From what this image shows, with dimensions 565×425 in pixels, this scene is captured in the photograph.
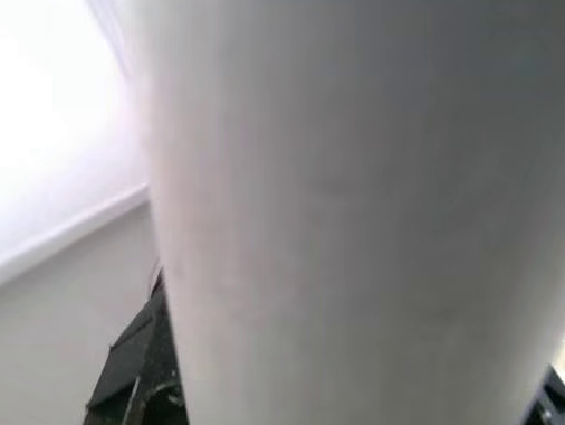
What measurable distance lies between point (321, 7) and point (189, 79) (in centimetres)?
1.6

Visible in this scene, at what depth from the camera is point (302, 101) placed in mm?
46

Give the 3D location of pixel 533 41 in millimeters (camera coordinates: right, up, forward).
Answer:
(24, 16, 44)

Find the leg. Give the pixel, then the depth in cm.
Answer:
[356,190], 4.9 cm

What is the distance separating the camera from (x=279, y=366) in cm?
6.1

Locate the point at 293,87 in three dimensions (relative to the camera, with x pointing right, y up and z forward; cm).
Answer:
(0.1, 1.3, 4.6)

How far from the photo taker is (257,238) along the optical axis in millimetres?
54

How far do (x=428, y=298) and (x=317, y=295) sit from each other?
0.042ft

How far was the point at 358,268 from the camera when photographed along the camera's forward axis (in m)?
0.053

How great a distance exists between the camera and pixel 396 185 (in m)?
0.049

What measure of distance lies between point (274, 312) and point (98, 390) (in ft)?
0.099

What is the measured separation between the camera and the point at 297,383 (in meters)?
0.061

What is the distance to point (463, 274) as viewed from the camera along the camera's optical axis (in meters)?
0.053

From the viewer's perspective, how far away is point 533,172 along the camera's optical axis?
4.9cm
